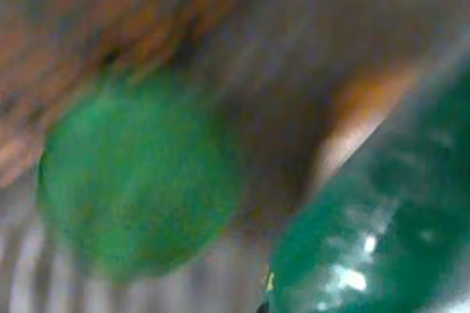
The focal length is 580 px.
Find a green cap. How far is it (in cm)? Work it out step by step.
Location: (139, 164)
Opposite edges: (69, 110), (204, 244)
Size in pixels = sqrt((204 - 69)^2 + (244 - 110)^2) = 190 px
Real size ≈ 6.4 cm
Depth = focal length * real size / size in pixels = 580 * 6.4 / 190 = 19.5 cm
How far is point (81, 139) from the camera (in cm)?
19.2
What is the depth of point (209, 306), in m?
0.277
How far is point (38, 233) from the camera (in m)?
0.271
